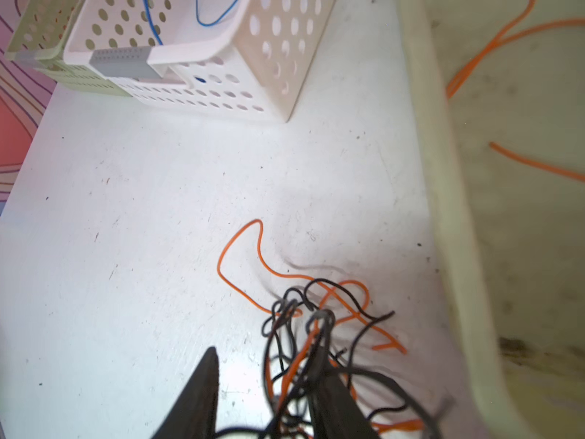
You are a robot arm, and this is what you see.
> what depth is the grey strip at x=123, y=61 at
~14.7 centimeters
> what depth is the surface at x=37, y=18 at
~30.7 centimeters
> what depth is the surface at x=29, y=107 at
~41.7 centimeters
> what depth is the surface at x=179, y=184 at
~21.9 centimeters
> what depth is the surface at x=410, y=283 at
~13.8 centimeters
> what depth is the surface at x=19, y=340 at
~26.6 centimeters
